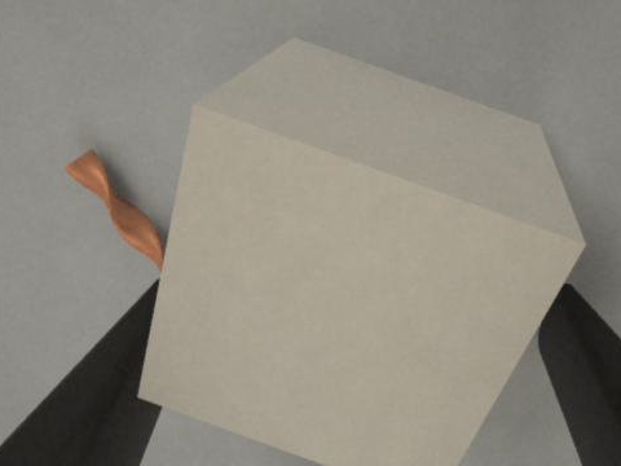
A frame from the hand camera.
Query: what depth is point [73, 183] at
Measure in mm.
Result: 139 millimeters, roughly.
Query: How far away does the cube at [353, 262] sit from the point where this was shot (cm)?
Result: I'd say 7.7 centimeters.
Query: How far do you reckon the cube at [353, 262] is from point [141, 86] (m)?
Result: Somewhere around 0.070 meters.
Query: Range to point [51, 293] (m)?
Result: About 0.155 meters from the camera.
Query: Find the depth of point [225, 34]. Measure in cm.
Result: It's 11.7 centimeters away.
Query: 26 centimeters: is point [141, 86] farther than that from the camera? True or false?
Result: False
